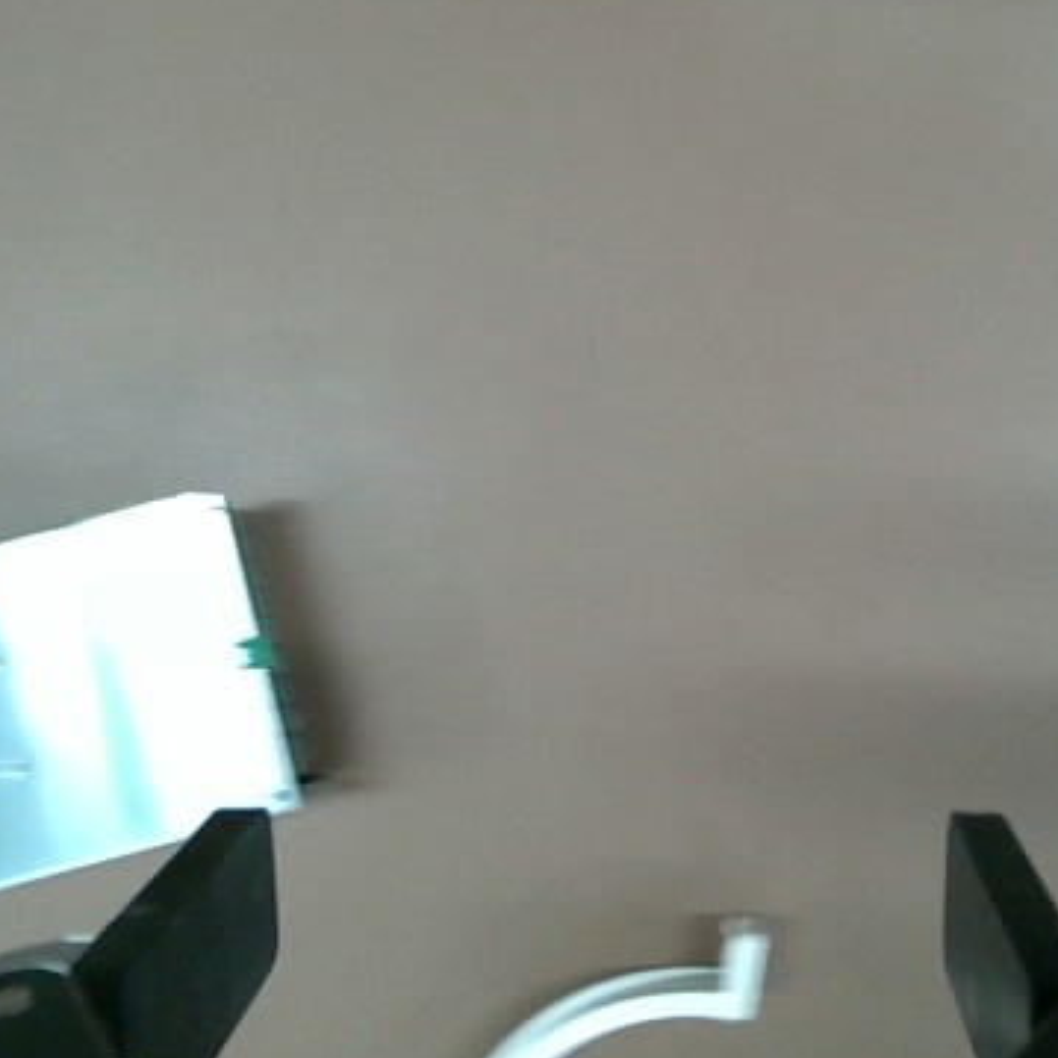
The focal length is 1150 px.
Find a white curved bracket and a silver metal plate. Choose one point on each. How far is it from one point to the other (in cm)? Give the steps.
White curved bracket: at (688, 991), depth ~ 35.2 cm
Silver metal plate: at (33, 708), depth ~ 34.1 cm
Gap in the image plane ~ 21.6 cm
Depth gap = 35.2 - 34.1 = 1.1 cm
Straight-line distance = sqrt(gap in the image plane**2 + depth gap**2) = sqrt(21.6**2 + 1.1**2) = 21.6 cm
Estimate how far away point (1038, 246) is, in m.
0.384
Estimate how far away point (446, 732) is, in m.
0.377
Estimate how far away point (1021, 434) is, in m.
0.381
